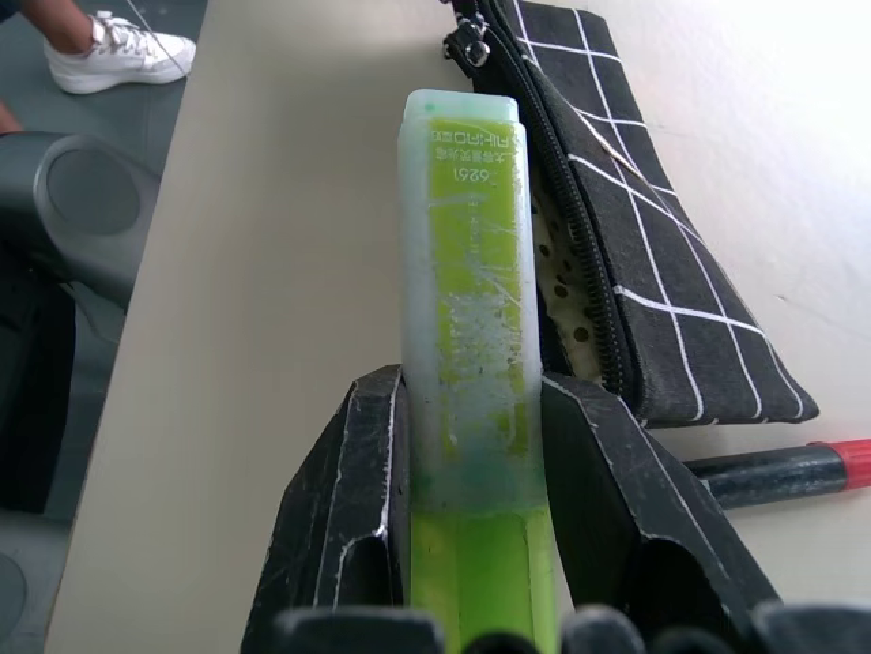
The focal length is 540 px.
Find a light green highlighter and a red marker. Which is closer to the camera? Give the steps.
Light green highlighter: pixel (463, 259), depth ≈ 9.6 cm
Red marker: pixel (779, 470), depth ≈ 17.6 cm
Compare the depths: 9.6 < 17.6
Answer: light green highlighter
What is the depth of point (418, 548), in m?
0.087
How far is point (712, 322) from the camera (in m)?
0.167
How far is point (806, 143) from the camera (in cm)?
26.6
